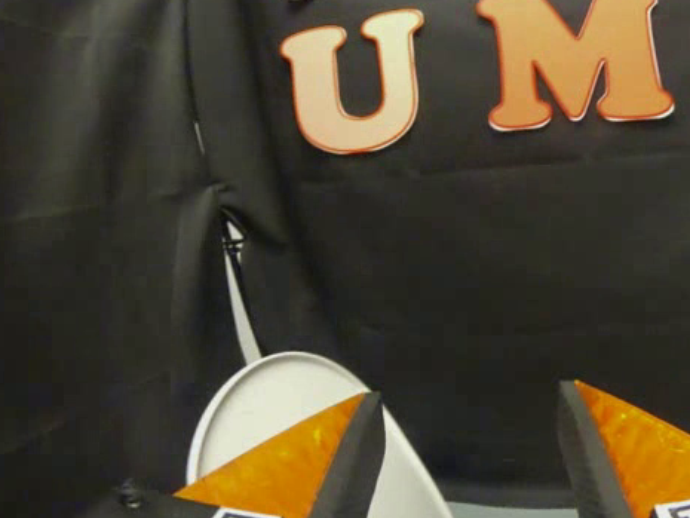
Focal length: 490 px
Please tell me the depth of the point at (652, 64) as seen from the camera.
Looks like 0.737 m.
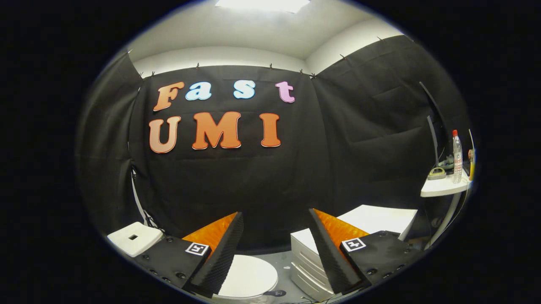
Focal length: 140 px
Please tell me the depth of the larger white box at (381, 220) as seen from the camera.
Looks like 0.442 m.
